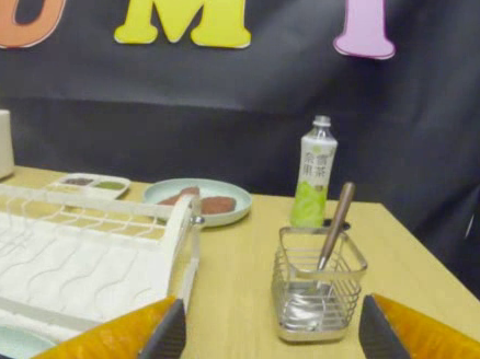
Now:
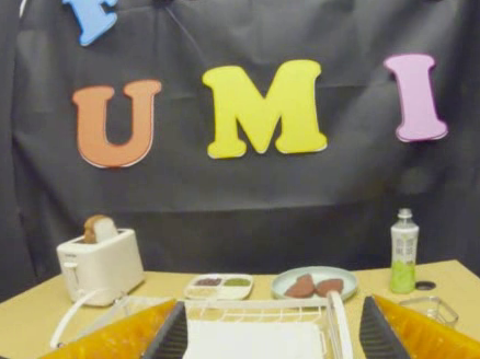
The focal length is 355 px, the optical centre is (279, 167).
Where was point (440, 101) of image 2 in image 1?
[391, 22]
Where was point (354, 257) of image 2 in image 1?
[259, 178]
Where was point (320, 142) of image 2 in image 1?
[242, 39]
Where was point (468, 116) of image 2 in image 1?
[421, 46]
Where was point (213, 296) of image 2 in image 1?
[74, 194]
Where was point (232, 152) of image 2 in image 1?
[141, 38]
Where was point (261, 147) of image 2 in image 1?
[174, 35]
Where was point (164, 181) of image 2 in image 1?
[62, 64]
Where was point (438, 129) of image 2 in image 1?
[384, 49]
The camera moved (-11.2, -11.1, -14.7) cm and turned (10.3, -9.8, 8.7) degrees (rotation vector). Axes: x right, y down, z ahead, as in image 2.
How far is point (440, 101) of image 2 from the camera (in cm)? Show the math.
Match in image 1: (391, 22)
Lens distortion: too large to triangulate
Depth by eye ≈ 98.6 cm
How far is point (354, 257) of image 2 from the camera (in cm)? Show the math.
Match in image 1: (259, 178)
Lens distortion: too large to triangulate
Depth by eye ≈ 100.7 cm
